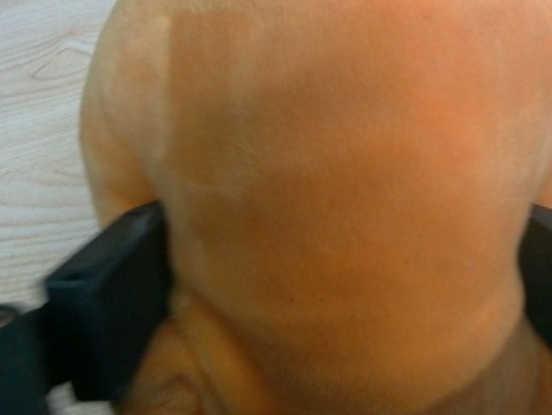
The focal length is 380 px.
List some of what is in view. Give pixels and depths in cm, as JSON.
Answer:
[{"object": "orange soft toy", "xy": [346, 173], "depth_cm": 7.4}]

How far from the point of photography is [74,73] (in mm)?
179

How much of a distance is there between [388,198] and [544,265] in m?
0.039

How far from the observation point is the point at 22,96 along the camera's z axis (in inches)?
7.02

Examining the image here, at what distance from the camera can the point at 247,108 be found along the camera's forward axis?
0.253ft

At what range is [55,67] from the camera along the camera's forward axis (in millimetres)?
181

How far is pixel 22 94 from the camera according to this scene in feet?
0.586

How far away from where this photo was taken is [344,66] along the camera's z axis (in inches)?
2.89

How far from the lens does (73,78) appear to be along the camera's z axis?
0.178 metres

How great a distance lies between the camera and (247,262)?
81 mm

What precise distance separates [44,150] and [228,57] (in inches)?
4.88

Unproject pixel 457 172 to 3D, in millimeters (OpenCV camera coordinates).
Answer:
(37, -7, 75)

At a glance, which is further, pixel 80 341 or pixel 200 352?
pixel 200 352

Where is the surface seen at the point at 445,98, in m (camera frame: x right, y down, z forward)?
(0.034, -0.022, 0.074)

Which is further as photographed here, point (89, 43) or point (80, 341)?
point (89, 43)

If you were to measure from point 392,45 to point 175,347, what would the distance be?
80mm

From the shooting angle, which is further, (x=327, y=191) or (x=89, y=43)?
(x=89, y=43)
